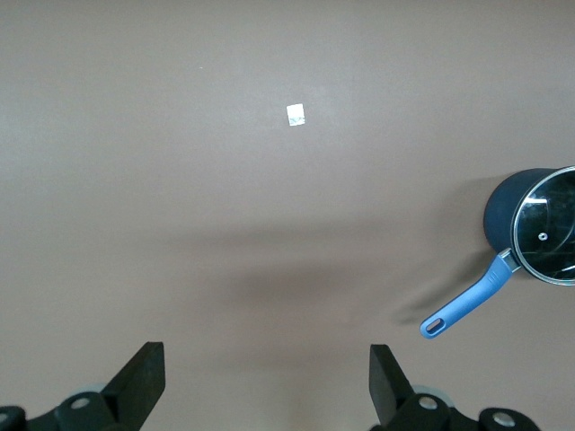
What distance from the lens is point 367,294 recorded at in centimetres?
59.2

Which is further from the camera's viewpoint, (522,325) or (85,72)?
(522,325)

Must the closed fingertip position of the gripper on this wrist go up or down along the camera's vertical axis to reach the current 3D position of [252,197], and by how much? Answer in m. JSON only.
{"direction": "up", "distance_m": 0.098}

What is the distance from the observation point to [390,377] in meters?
0.12

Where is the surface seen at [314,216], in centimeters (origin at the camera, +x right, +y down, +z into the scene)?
(4.0, -0.4, 56.7)

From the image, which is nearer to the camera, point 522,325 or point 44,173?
point 44,173

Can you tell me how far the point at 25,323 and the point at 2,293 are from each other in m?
0.07

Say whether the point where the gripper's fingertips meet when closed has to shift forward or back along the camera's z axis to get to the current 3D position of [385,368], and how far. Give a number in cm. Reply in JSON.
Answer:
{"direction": "back", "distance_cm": 3.8}

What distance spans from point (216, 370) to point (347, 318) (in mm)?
252

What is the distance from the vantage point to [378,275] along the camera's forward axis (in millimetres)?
585

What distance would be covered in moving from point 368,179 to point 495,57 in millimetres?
260

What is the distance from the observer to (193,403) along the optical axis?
631mm

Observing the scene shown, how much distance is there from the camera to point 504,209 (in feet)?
1.67

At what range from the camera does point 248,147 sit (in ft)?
1.79

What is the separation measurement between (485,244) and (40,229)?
2.422 feet

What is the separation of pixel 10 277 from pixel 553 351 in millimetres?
947

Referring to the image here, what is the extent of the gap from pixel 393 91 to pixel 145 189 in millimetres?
418

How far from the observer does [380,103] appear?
1.754 ft

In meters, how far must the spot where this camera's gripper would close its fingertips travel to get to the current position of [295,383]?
0.52

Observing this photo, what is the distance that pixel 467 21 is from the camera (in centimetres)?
51.3

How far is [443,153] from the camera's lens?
54.8 centimetres

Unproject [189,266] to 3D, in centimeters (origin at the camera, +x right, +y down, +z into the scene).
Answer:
(-16.9, 7.8, 58.3)

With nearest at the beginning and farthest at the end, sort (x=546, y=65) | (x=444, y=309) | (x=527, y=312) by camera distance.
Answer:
(x=444, y=309)
(x=546, y=65)
(x=527, y=312)

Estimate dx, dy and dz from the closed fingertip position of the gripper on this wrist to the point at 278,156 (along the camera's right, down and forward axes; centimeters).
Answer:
(-0.9, -16.1, 38.6)

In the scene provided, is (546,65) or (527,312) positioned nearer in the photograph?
(546,65)

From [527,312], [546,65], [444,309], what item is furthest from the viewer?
[527,312]

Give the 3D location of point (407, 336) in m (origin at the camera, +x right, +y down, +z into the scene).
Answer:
(0.205, 0.204, 0.606)
